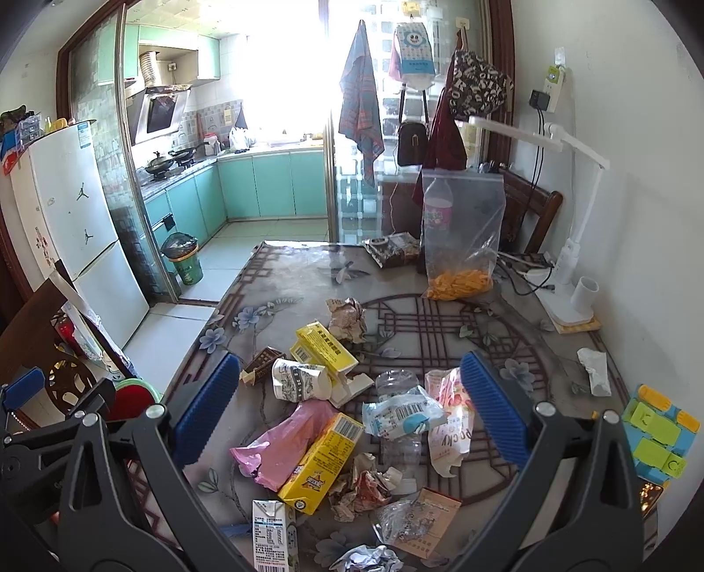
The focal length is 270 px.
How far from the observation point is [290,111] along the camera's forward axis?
252.9cm

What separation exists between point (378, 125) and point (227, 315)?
88.6cm

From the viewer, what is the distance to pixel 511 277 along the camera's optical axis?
2.014 ft

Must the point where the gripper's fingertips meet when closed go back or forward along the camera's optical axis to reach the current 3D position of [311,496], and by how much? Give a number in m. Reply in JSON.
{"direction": "forward", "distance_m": 0.086}

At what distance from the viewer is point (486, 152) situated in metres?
0.982

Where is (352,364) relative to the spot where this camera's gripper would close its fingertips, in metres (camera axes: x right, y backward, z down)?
(0.001, -0.251, 0.092)

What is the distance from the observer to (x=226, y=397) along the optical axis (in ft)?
0.303

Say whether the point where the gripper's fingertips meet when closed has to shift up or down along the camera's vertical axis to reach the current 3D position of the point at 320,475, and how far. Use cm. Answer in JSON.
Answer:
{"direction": "down", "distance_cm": 18.0}

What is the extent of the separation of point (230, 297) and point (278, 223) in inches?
90.09

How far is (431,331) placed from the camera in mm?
487

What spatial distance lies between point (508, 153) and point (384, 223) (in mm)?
664

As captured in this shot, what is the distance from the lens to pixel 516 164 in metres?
0.851

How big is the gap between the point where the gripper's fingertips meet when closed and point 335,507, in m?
0.241

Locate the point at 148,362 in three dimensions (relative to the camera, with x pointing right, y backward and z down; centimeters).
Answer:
(-122.7, -124.3, 52.7)

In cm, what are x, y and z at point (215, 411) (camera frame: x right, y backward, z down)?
(-5.0, -8.2, 5.0)

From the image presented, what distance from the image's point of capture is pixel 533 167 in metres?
0.734

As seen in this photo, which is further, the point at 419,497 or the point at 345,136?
the point at 345,136

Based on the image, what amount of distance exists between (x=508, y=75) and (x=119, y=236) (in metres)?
2.451

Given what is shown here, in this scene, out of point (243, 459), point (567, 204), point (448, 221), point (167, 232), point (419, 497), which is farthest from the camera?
point (167, 232)

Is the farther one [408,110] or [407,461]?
[408,110]

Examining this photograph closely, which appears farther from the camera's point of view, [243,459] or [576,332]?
[576,332]

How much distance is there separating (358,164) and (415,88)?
42.6 centimetres

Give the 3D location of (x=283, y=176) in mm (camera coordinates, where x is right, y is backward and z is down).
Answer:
(-675, -2524, -991)

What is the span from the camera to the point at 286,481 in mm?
255

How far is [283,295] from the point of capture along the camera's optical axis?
585 mm

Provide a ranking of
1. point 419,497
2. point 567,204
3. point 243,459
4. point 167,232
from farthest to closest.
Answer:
point 167,232 → point 567,204 → point 243,459 → point 419,497

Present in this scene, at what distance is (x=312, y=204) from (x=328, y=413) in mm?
2536
